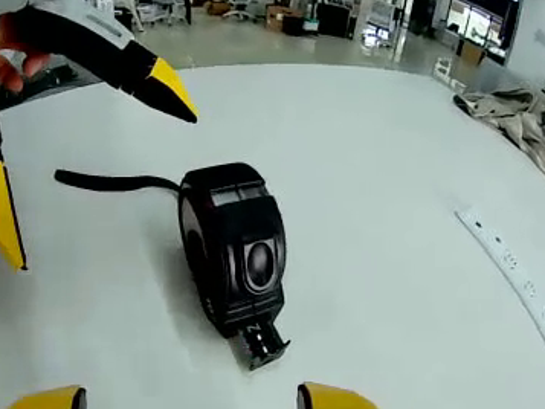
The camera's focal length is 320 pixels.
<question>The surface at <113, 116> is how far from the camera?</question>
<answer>37 centimeters</answer>
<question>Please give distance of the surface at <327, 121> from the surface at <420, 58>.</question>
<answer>530 centimeters</answer>
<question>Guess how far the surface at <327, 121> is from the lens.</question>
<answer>44 centimeters</answer>
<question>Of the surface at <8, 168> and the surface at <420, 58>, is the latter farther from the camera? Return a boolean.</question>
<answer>true</answer>
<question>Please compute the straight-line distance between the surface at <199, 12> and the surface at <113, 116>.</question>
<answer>517 centimeters</answer>
